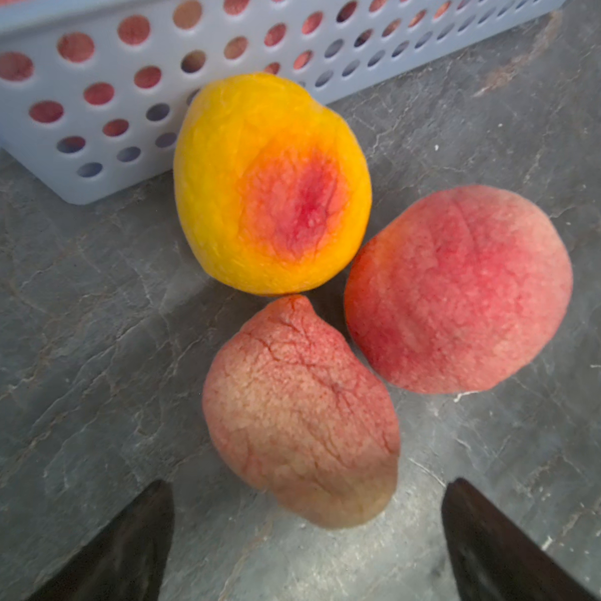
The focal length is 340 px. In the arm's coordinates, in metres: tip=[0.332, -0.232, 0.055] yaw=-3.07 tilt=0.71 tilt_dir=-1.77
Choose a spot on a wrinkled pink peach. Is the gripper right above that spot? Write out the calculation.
Wrinkled pink peach: pixel (297, 409)
Going straight down, the gripper lands at: (306, 493)
Offset right in the picture: about -0.004 m
Offset up in the picture: about 0.022 m
Picture right, in the arm's axes = (cos(yaw), sin(yaw)) = (cos(-3.07), sin(-3.07)) = (-0.997, -0.072)
Picture up, in the arm's axes = (-sin(yaw), cos(yaw)) = (0.072, -0.997)
Move = offset right * picture right + offset up * picture up = -0.004 * (-0.997, -0.072) + 0.022 * (0.072, -0.997) = (0.006, -0.022) m
Target = tip + move = (0.332, -0.232) + (0.006, -0.022) = (0.338, -0.254) m
Distance to move = sqrt(0.006^2 + (-0.022)^2) = 0.023 m
Lined up (within 0.02 m)? 0.023 >= 0.02, so no
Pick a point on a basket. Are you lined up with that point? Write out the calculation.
Basket: pixel (67, 82)
Going straight down, the gripper lands at: (306, 493)
Offset right in the picture: about -0.068 m
Offset up in the picture: about 0.102 m
Picture right, in the arm's axes = (cos(yaw), sin(yaw)) = (cos(-3.07), sin(-3.07)) = (-0.997, -0.072)
Picture up, in the arm's axes = (-sin(yaw), cos(yaw)) = (0.072, -0.997)
Move = offset right * picture right + offset up * picture up = -0.068 * (-0.997, -0.072) + 0.102 * (0.072, -0.997) = (0.075, -0.097) m
Target = tip + move = (0.332, -0.232) + (0.075, -0.097) = (0.407, -0.329) m
Distance to move = sqrt(0.075^2 + (-0.097)^2) = 0.123 m
Lined up (within 0.02 m)? 0.123 >= 0.02, so no
